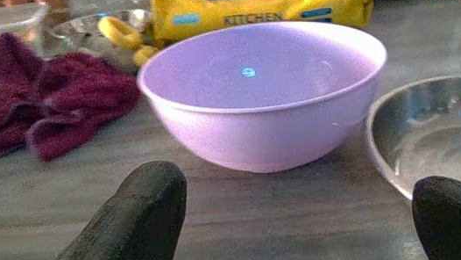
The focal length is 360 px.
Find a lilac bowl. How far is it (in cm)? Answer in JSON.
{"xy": [257, 97], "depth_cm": 25.2}
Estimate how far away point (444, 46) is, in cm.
37.5
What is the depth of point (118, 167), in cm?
24.5
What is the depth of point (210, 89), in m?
0.24
